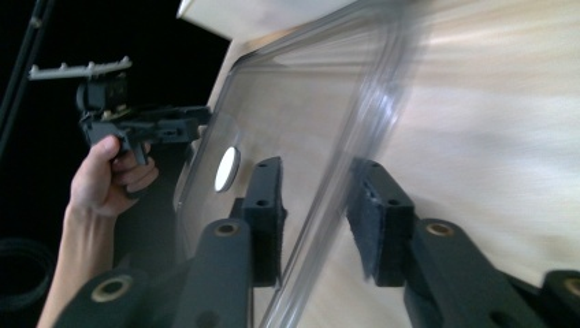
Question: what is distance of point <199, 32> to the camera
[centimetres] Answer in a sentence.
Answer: From the lens, point <199, 32> is about 106.0 centimeters away.

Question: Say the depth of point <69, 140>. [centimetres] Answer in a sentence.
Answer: Relative to the camera, point <69, 140> sits at a depth of 97.3 centimeters.

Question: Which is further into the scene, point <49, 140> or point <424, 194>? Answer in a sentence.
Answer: Measured from the camera, the farther of point <49, 140> and point <424, 194> is point <49, 140>.

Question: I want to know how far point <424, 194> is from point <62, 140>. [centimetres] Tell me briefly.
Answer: Straight-line distance, point <424, 194> to point <62, 140>: 117.4 centimeters.

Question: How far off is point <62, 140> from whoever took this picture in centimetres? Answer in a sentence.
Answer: The image puts point <62, 140> at a depth of 96.6 centimeters.

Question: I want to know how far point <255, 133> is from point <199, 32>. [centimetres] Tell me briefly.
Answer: Straight-line distance, point <255, 133> to point <199, 32>: 97.8 centimeters.

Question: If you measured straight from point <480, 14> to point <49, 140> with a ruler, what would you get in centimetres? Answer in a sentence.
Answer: The straight-line distance between point <480, 14> and point <49, 140> is 119.4 centimeters.

